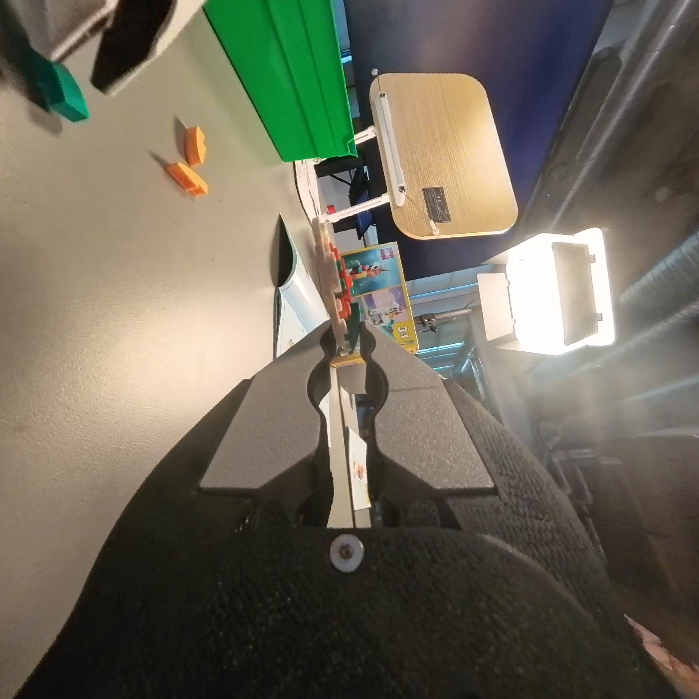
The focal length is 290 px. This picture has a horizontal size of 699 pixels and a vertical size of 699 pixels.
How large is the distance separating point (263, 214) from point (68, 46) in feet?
0.688

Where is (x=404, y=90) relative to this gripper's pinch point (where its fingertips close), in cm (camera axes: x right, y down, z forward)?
(10.5, -47.6, 40.2)

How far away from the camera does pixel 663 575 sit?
119.24 inches

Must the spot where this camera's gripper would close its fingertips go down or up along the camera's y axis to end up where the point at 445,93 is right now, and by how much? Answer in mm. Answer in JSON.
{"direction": "up", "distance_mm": 481}

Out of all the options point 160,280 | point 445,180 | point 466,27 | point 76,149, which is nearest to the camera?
point 76,149

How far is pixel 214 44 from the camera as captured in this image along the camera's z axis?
247 millimetres

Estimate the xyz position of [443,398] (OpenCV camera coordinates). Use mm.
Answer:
(28, 15, 88)

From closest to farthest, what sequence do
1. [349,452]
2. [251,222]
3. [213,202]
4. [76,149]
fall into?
1. [76,149]
2. [213,202]
3. [251,222]
4. [349,452]

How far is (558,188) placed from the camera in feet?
5.301

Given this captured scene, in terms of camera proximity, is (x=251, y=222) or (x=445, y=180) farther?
(x=445, y=180)

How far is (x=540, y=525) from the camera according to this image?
57mm

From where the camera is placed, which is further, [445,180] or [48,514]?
[445,180]

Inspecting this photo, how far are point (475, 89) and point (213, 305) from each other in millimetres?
712

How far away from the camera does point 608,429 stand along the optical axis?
9.682 ft

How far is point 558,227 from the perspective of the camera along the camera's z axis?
10.437ft

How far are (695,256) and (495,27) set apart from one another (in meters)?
1.815

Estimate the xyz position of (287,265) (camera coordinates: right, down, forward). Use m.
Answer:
(-0.072, -0.098, 0.341)

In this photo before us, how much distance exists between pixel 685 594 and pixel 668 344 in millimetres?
2547

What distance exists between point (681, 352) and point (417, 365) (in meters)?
3.250

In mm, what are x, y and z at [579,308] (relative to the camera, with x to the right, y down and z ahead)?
(395, -70, 504)

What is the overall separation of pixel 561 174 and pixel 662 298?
132.8 cm

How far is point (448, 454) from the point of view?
7.2 cm

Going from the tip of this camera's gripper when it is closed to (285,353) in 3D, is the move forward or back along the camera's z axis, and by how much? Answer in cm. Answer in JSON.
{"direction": "back", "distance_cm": 4.5}

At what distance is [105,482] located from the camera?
9.7cm

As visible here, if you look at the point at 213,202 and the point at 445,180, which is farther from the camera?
the point at 445,180

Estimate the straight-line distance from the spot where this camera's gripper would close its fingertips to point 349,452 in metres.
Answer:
0.378

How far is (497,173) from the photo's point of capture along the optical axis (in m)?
0.548
